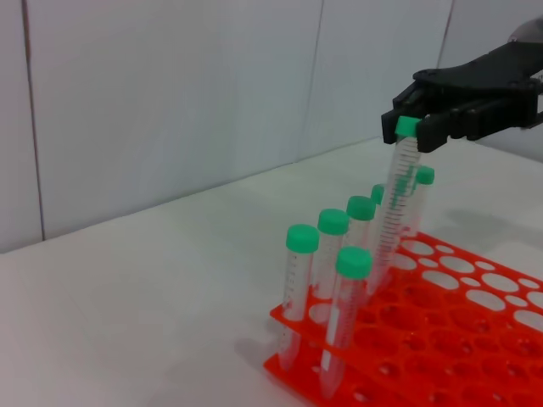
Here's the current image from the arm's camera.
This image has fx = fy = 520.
Query: Checking: how far is the surface at (87, 82) from my camera right now? A rough figure will do.
Result: 47 centimetres
Query: Checking: how far is the surface at (385, 394) from my camera right now? A rough figure will do.
Result: 35 centimetres
Query: Checking: how far is the surface at (265, 309) from my camera right now? A rough figure will do.
Result: 44 centimetres
Query: Checking: how far is the surface at (204, 25) from my camera right now? A rough figure will do.
Result: 54 centimetres
Query: Checking: how far is the surface at (300, 68) from my camera right now? A rough figure will do.
Result: 68 centimetres
